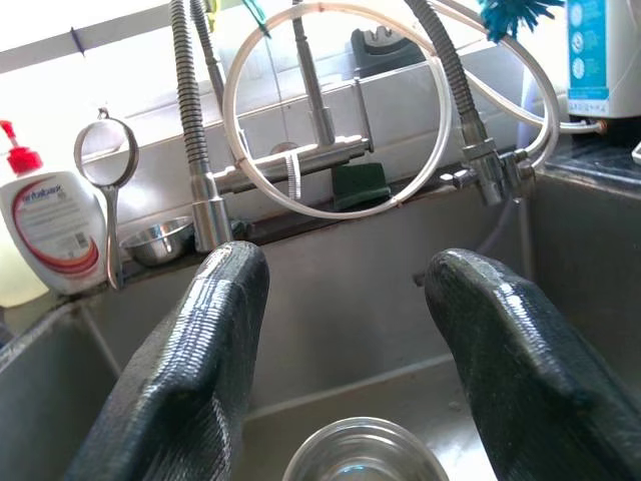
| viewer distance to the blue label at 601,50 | 38 centimetres |
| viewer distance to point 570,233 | 39 centimetres |
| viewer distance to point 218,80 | 42 centimetres |
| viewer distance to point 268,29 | 40 centimetres |
